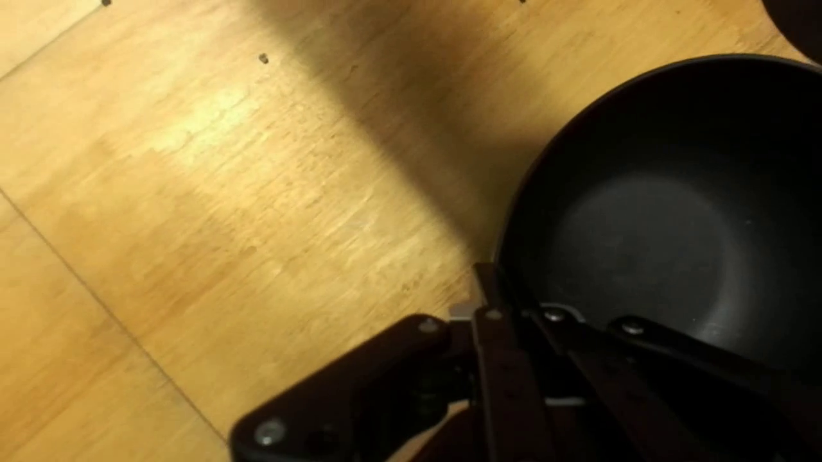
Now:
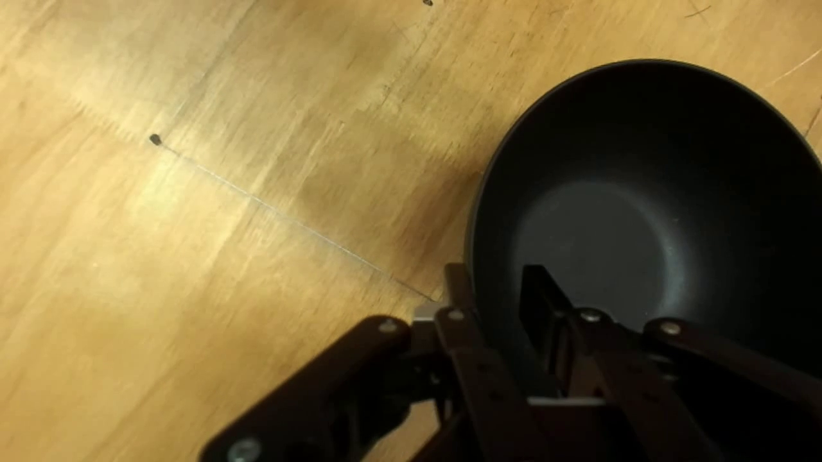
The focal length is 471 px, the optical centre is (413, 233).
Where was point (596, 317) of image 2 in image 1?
on the gripper
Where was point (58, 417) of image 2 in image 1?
out of view
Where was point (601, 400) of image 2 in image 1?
on the gripper
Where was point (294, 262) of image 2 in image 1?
[31, 284]
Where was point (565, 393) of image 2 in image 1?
on the gripper
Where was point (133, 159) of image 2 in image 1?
out of view
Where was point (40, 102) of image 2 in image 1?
out of view
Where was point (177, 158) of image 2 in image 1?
out of view
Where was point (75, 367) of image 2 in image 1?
out of view
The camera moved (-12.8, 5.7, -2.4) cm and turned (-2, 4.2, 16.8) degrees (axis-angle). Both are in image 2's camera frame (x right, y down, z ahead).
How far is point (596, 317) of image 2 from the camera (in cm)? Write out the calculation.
In image 1: it moves with the camera, so can't triangulate
Estimated depth ≈ 12.8 cm
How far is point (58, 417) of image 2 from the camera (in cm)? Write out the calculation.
In image 1: out of view, so can't triangulate
Estimated depth ≈ 22.6 cm
